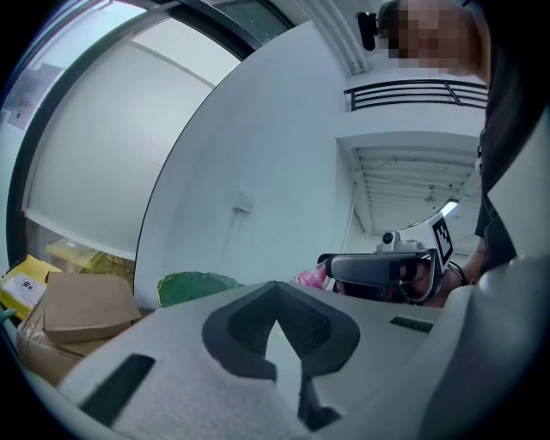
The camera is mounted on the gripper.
Estimate the distance from the camera to the surface at 373,156.
1: 47 cm
2: 86 cm
3: 160 cm
Answer: 3: 160 cm
Which has the lower depth value, the surface at 310,106 or the surface at 287,129?
1: the surface at 310,106
2: the surface at 287,129
Answer: 2: the surface at 287,129
From where this photo was taken, how far away is the surface at 281,179?
1: 164 cm
2: 78 cm
3: 38 cm
Answer: 2: 78 cm
Estimate depth: the surface at 287,165.
1: 146 cm
2: 81 cm
Answer: 2: 81 cm
From the camera, how far is the surface at 348,212?
1: 144 cm
2: 102 cm
3: 288 cm
4: 204 cm
Answer: 4: 204 cm
